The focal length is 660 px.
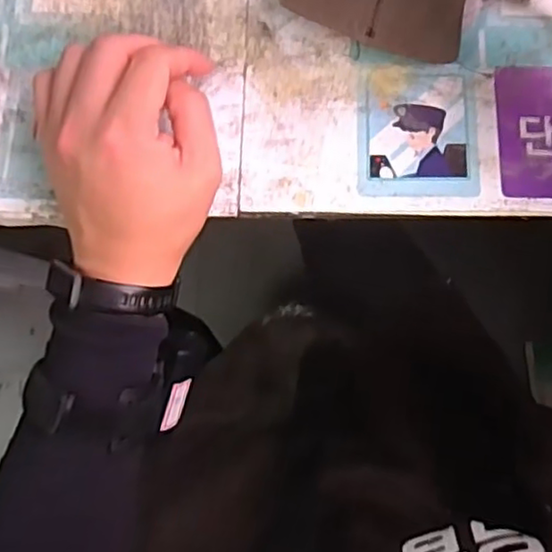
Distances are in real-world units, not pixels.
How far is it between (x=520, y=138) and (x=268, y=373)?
360 mm

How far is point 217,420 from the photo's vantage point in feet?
2.13

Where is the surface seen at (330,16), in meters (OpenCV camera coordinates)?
(0.033, -0.153, 0.368)

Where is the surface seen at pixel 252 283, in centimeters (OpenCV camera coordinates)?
(-3.5, 0.6, 116.6)

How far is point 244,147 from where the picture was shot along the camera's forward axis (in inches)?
15.45

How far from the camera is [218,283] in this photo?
1.16 meters

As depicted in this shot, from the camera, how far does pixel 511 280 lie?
1.18 metres

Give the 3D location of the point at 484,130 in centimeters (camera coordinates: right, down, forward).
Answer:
(12.7, -8.9, 37.9)

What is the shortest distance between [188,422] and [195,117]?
379 millimetres

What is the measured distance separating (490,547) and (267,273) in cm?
84.5

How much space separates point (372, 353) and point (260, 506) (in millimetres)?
170

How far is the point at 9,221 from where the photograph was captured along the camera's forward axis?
15.98 inches

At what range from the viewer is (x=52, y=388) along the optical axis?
366 mm

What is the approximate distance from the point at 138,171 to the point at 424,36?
18.5cm

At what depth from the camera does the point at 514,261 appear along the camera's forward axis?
117.4 cm

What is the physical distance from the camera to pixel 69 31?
411mm

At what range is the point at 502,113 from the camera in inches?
14.95

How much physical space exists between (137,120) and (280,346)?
14.68 inches
